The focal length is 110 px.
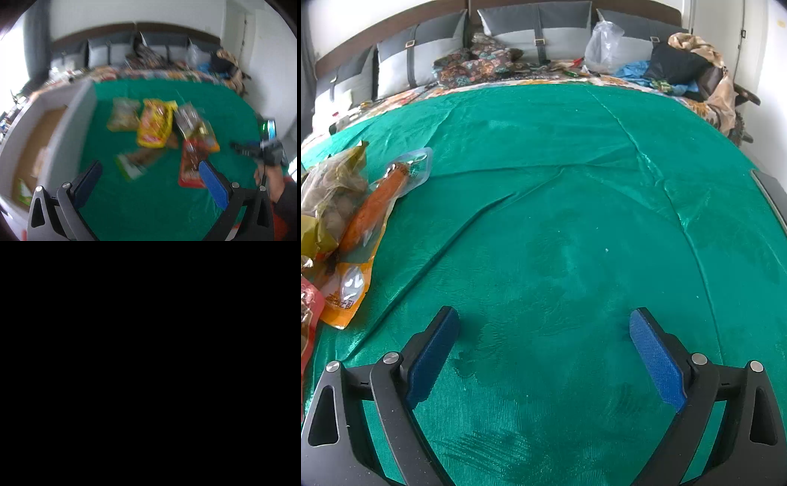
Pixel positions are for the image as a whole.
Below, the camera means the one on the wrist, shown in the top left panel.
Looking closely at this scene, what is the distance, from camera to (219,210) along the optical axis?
158 millimetres

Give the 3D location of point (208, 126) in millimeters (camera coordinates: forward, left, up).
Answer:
(314, -181, 3)

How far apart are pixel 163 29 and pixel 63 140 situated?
4.978ft

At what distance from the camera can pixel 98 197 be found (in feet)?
0.60

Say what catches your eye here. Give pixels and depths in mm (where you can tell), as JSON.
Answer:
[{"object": "green packet", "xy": [23, 191]}, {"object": "pale olive bag", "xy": [124, 116], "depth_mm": 327}, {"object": "white cardboard box", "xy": [80, 120], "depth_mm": 261}, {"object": "clear-gold bag", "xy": [193, 120]}, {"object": "yellow packet", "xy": [156, 124], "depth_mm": 284}, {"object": "green-and-white packet", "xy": [133, 164], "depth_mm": 238}]

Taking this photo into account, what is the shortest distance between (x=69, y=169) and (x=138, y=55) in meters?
1.28

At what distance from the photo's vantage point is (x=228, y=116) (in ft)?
1.25

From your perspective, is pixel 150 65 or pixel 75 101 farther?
pixel 150 65

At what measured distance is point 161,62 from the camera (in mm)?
925

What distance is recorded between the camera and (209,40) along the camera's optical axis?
3.616 ft

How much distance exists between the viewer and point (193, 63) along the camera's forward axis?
112.9 cm

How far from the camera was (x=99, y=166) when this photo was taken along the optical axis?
101 millimetres

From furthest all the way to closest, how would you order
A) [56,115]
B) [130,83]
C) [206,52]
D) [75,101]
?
1. [206,52]
2. [130,83]
3. [56,115]
4. [75,101]

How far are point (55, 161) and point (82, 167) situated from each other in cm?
9.9

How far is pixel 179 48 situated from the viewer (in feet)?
3.55

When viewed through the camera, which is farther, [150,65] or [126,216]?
[150,65]

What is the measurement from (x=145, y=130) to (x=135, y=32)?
1.36m

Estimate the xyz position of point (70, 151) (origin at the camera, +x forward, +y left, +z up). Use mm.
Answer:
(196, 168, -53)
